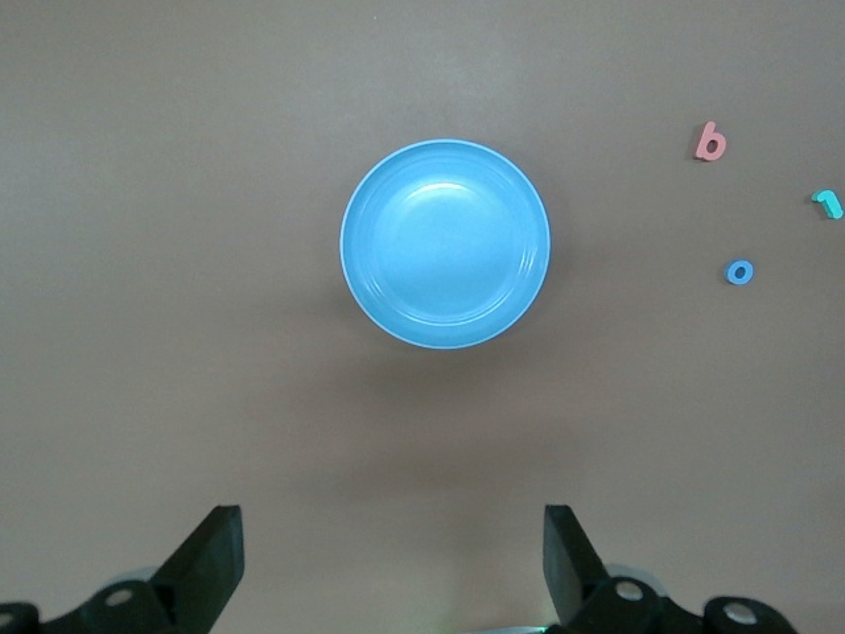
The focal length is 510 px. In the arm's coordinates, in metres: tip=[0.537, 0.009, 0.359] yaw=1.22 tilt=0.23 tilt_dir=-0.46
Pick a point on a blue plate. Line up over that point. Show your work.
Blue plate: pixel (445, 245)
Going straight down, the gripper lands at: (425, 273)
Offset right in the image ≈ 0.021 m
Offset up in the image ≈ 0.028 m
Image right, in the arm's axes = (cos(yaw), sin(yaw)) = (cos(1.22), sin(1.22)) = (0.344, 0.939)
Image up, in the arm's axes = (-sin(yaw), cos(yaw)) = (-0.939, 0.344)
Move = offset right × image right + offset up × image up = 0.021 × (0.344, 0.939) + 0.028 × (-0.939, 0.344) = (-0.019, 0.029) m
Target = tip + move = (0.537, 0.009) + (-0.019, 0.029) = (0.518, 0.038) m
Length of the move = √((-0.019)² + 0.029²) = 0.035 m
Lined up already (within 0.02 m)? 0.035 ≥ 0.02, so no
